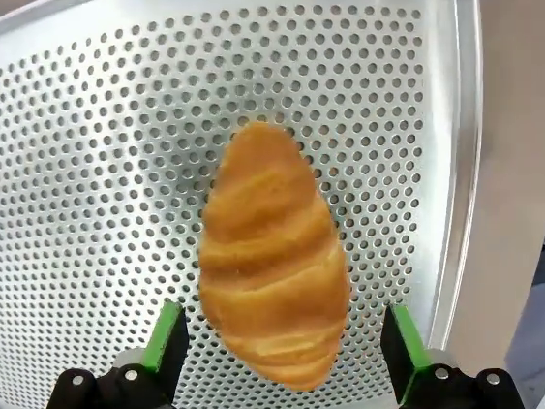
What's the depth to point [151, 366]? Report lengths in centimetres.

9.4

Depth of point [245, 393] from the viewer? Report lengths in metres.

0.216

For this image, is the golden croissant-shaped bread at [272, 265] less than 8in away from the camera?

yes

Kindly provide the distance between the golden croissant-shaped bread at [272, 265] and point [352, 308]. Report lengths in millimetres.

86

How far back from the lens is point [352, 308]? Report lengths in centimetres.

19.5

